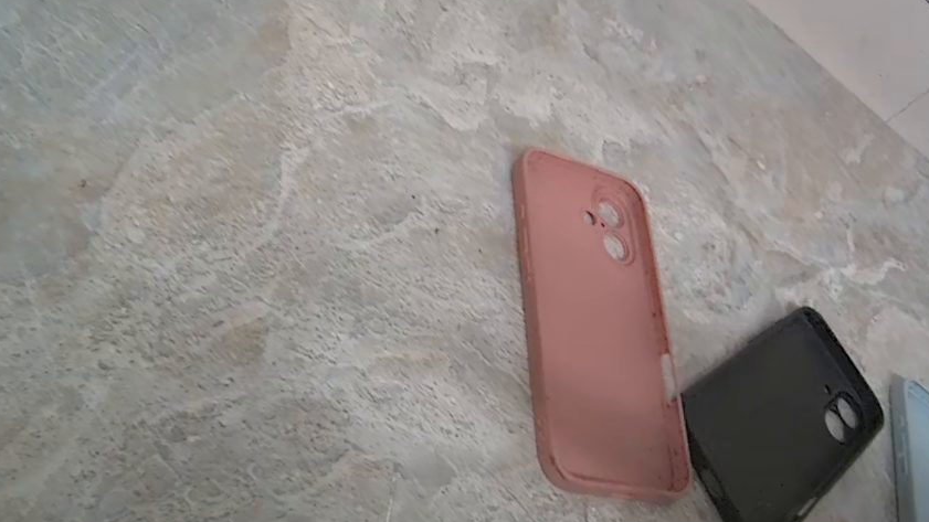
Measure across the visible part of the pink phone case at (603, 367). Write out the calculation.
Actual size ≈ 15.3 cm
Edge pixels: (584, 165), (616, 497)
Apparent size = √((616 − 584)² + (497 − 165)²) = 334 px
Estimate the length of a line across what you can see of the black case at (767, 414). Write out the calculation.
Actual size ≈ 7.9 cm
Edge pixels: (726, 360), (826, 492)
Apparent size = √((826 − 726)² + (492 − 360)²) = 166 px
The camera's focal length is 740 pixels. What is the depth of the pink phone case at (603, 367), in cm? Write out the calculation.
Depth = focal length × actual size / apparent size = 740 × 15.3 / 334 = 33.9 cm
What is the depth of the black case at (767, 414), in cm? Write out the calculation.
Depth = focal length × actual size / apparent size = 740 × 7.9 / 166 = 35.2 cm
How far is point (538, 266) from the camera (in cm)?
32.3
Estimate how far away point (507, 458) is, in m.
0.28
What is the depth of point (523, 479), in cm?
27.6
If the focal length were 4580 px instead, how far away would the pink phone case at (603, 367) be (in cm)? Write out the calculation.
Depth = focal length × actual size / apparent size = 4580 × 15.3 / 334 = 209.8 cm
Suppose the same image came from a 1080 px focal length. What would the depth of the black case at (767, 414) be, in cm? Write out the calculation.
Depth = focal length × actual size / apparent size = 1080 × 7.9 / 166 = 51.4 cm
